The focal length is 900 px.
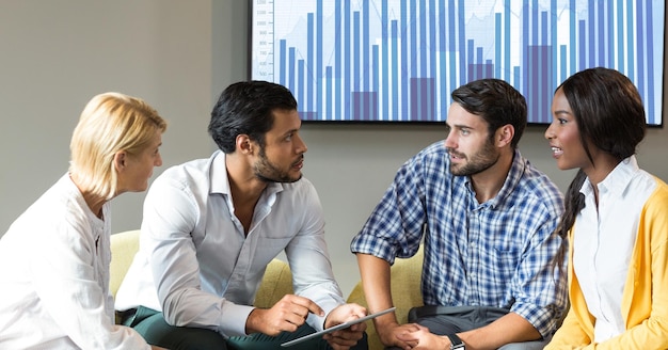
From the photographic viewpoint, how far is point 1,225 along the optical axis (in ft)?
11.5

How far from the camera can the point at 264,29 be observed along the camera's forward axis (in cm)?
347

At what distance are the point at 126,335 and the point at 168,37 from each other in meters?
1.67

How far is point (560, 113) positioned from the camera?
2.33m

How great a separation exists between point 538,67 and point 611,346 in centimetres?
156

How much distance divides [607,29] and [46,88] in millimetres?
2199

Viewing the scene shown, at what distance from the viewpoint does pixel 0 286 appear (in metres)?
2.11

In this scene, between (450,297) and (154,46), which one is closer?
(450,297)

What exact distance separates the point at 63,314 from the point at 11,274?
6.6 inches

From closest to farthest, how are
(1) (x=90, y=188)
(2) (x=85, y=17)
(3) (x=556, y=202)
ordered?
(1) (x=90, y=188), (3) (x=556, y=202), (2) (x=85, y=17)

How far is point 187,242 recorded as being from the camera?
2615 mm

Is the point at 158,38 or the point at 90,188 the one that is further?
the point at 158,38

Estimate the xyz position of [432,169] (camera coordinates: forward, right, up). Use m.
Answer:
(2.88, 0.32, 0.02)

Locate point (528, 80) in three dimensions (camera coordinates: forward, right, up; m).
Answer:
(3.48, 0.76, 0.37)

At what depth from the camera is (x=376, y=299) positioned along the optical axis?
9.24 ft

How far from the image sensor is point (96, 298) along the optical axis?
208cm

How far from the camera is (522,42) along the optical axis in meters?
3.47

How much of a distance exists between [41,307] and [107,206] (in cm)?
34

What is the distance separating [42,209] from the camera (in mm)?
2117

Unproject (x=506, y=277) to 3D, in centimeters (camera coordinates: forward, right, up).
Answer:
(279, 54, -32)

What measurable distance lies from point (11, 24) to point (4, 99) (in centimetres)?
29

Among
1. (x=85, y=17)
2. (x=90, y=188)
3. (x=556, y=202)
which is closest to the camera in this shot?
(x=90, y=188)

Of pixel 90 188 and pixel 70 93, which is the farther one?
pixel 70 93
